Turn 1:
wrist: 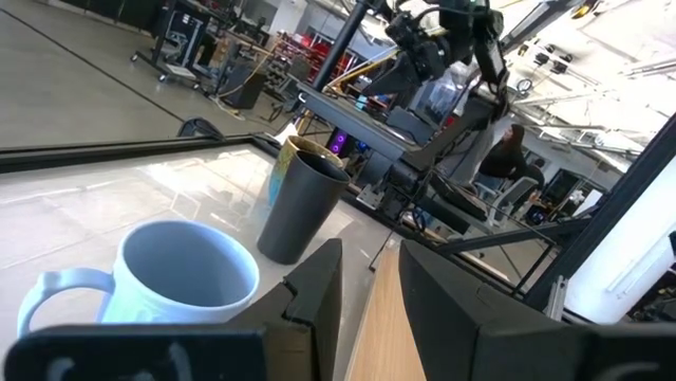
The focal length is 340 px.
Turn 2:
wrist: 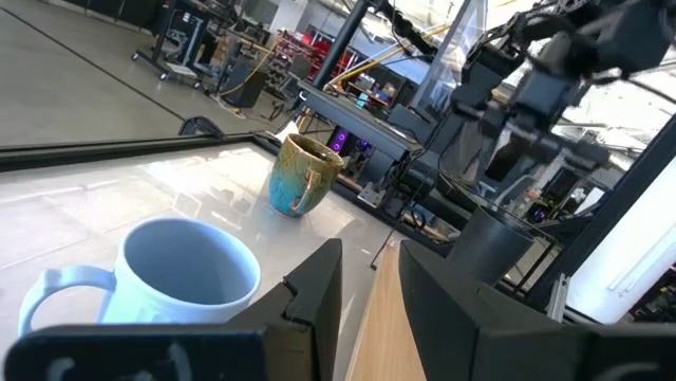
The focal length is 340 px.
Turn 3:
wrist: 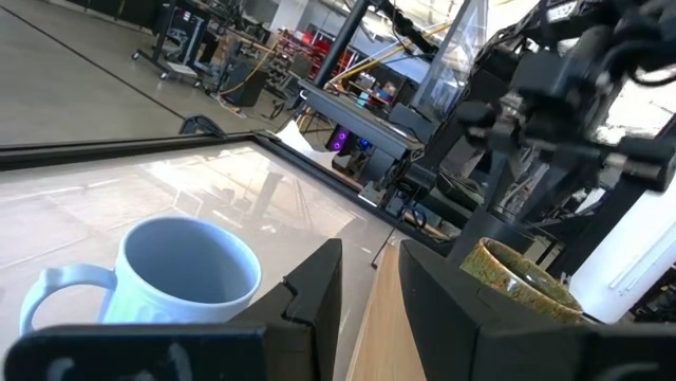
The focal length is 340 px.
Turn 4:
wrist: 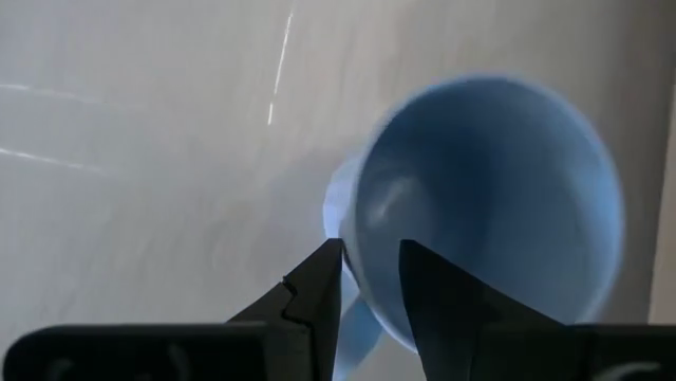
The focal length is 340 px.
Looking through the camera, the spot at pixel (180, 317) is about 17cm away.
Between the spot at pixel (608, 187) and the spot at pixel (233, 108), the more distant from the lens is the spot at pixel (233, 108).
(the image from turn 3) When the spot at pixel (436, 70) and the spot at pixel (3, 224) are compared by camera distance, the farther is the spot at pixel (436, 70).
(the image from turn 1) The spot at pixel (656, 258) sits 49cm from the camera.
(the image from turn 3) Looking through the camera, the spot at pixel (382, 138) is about 67cm away.
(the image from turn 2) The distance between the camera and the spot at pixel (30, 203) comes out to 27cm.
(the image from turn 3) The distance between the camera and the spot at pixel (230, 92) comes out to 340cm.
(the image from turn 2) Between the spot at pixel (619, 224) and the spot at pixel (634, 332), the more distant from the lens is the spot at pixel (619, 224).
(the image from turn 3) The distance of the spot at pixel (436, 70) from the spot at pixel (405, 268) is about 86cm.
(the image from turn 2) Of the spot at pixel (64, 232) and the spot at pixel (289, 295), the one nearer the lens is the spot at pixel (289, 295).
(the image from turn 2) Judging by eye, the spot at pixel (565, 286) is 55cm from the camera.
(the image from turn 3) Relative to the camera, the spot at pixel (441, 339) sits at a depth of 7cm.
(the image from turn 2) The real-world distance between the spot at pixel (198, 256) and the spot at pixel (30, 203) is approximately 17cm.
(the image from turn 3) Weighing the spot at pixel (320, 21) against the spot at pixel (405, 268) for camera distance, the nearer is the spot at pixel (405, 268).
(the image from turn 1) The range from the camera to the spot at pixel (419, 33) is 50cm.
